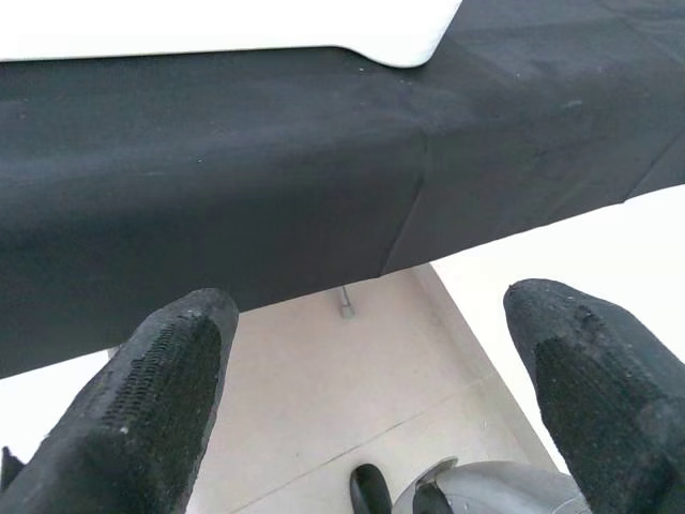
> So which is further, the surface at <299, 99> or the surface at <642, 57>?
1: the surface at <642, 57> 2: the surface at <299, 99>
1
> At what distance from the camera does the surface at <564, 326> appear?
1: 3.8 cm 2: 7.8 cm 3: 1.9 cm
2
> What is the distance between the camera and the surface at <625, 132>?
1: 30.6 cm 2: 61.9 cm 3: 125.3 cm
1
